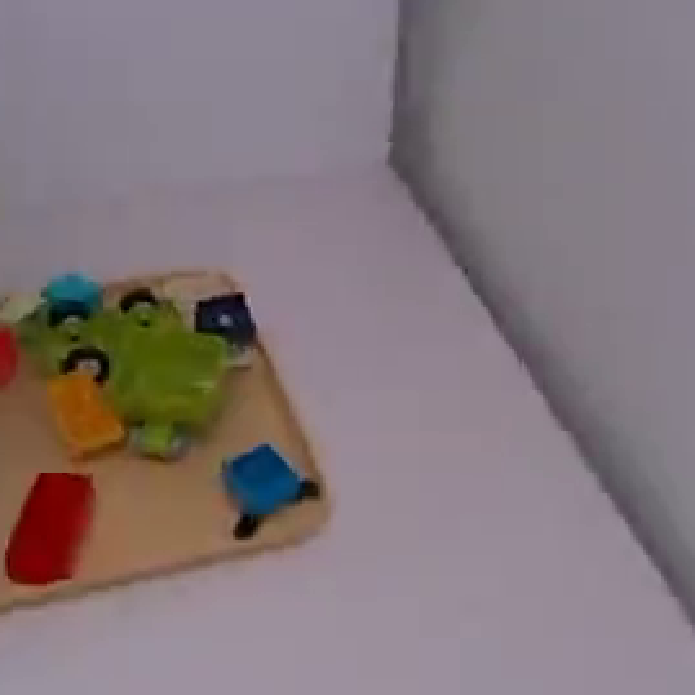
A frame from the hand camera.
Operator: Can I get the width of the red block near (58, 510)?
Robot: roughly 36 millimetres
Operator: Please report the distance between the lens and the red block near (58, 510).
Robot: roughly 563 millimetres
